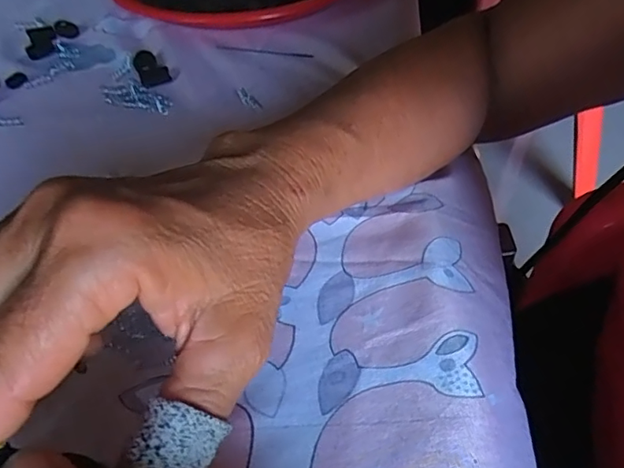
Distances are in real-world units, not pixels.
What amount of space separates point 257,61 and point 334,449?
32.2 cm

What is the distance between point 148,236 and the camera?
5.93 inches

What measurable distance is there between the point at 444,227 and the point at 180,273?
16.2 cm

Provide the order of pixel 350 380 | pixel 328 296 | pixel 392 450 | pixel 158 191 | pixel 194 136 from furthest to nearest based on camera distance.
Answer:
1. pixel 194 136
2. pixel 328 296
3. pixel 350 380
4. pixel 392 450
5. pixel 158 191

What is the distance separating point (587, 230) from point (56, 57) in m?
0.43

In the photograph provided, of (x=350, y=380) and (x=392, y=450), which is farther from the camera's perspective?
(x=350, y=380)

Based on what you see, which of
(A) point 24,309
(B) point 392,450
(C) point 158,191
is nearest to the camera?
(A) point 24,309

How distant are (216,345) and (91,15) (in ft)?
1.50

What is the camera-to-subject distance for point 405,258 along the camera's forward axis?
25.9 cm

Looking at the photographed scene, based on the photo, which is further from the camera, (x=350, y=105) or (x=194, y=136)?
(x=194, y=136)

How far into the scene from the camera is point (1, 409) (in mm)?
137

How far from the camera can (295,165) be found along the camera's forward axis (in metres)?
0.21

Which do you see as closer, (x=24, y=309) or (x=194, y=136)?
(x=24, y=309)

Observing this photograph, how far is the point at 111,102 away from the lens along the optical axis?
1.304ft

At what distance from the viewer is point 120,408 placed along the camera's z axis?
0.718 feet

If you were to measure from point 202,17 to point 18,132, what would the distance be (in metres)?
0.17

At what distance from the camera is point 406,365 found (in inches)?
8.64

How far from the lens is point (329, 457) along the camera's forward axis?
0.20m

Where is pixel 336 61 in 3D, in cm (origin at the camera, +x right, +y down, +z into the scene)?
(2.0, -13.6, 41.9)

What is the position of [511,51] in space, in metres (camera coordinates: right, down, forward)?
(0.111, -0.102, 0.287)

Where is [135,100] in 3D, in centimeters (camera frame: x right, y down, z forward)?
(-12.6, -9.6, 39.3)

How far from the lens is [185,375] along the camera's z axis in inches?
6.34

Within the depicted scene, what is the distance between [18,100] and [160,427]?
1.136 feet
